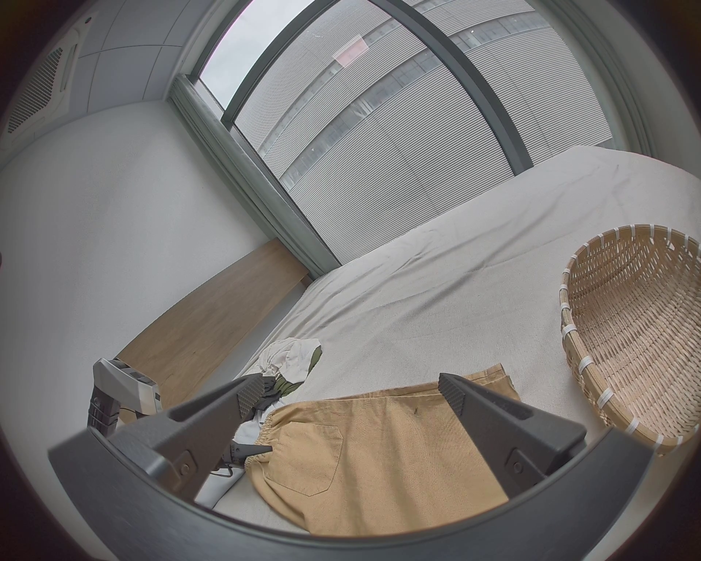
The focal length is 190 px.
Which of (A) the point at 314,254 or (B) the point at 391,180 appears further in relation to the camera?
(A) the point at 314,254

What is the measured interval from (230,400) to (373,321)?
0.46 meters

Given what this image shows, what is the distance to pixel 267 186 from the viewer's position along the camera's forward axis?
3.923 ft

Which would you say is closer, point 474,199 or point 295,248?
point 474,199

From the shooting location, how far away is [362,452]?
19.6 centimetres

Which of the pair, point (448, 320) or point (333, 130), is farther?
point (333, 130)

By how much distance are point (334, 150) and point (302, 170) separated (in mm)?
281

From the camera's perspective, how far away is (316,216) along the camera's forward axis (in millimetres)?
1364

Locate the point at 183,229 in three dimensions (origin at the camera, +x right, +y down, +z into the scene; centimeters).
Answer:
(-107.2, -33.4, 95.1)

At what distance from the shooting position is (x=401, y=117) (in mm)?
833

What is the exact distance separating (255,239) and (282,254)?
0.816 feet

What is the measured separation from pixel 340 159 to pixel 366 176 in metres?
0.20

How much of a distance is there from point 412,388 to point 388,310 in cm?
25.8

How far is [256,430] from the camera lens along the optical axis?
371mm

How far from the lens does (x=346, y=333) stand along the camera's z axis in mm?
543

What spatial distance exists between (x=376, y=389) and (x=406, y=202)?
3.520ft

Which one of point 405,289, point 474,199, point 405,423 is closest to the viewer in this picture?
point 405,423

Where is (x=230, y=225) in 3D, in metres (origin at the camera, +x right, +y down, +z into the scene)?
(-0.886, -0.412, 1.234)

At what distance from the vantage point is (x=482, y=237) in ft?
1.54

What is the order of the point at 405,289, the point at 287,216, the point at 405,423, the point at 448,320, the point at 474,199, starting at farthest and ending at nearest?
the point at 287,216, the point at 474,199, the point at 405,289, the point at 448,320, the point at 405,423

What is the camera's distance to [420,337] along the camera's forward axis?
1.141 ft

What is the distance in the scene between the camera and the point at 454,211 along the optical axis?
32.29 inches

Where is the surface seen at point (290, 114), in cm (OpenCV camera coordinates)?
(-40.9, -114.4, 100.0)
